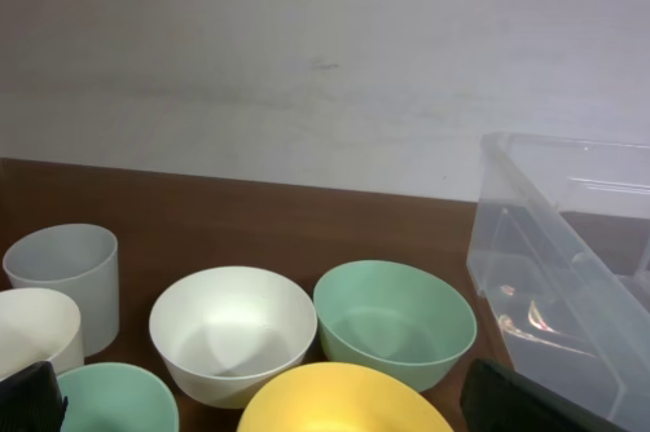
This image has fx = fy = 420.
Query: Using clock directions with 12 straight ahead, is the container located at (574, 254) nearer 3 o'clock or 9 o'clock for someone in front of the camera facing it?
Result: 9 o'clock
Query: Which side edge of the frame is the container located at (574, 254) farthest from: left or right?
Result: left
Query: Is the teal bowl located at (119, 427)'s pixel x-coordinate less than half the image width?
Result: yes
